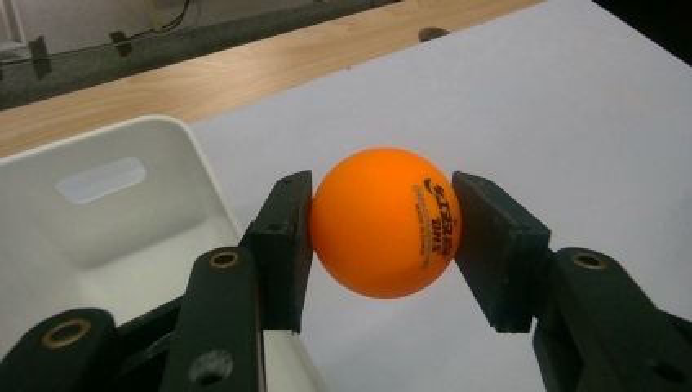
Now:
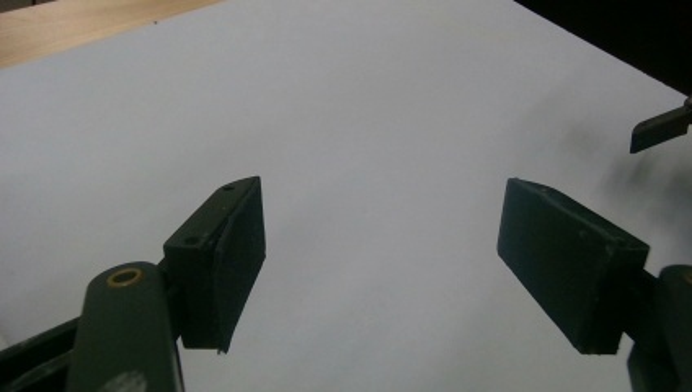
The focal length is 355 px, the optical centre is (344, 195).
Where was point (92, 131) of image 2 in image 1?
[307, 166]
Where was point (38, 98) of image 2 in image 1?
[267, 132]
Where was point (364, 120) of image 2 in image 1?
[527, 183]
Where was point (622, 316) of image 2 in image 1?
on the gripper
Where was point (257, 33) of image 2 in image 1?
[430, 84]
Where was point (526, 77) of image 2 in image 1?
out of view
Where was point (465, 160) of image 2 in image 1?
[623, 238]
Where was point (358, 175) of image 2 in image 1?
hidden
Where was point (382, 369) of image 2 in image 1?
out of view
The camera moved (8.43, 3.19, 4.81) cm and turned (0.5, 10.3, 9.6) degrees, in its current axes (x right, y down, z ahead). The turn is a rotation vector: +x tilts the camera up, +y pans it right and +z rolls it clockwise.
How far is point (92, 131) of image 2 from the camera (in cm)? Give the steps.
Match in image 1: (307, 166)
Lens distortion: small
With the camera's turn undone = (307, 166) rotated by (-0.5, -10.3, -9.6) degrees = (237, 180)
Shift in x = 237 - 92 = 145 px
Pixels from centre = 237 - 344 = -107 px
Depth = (focal length * move right - pixels from centre * move ahead) / shift = (355 * 8.43 - (-107) * 4.81) / 145 = (2992.65 - (-514.67)) / 145 = 3507.32 / 145 = 24.2 cm
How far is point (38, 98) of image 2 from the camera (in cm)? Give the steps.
Match in image 1: (267, 132)
Lens distortion: small
With the camera's turn undone = (267, 132) rotated by (-0.5, -10.3, -9.6) degrees = (187, 152)
Shift in x = 187 - 38 = 149 px
Pixels from centre = 187 - 344 = -157 px
Depth = (focal length * move right - pixels from centre * move ahead) / shift = (355 * 8.43 - (-157) * 4.81) / 149 = (2992.65 - (-755.17)) / 149 = 3747.82 / 149 = 25.2 cm
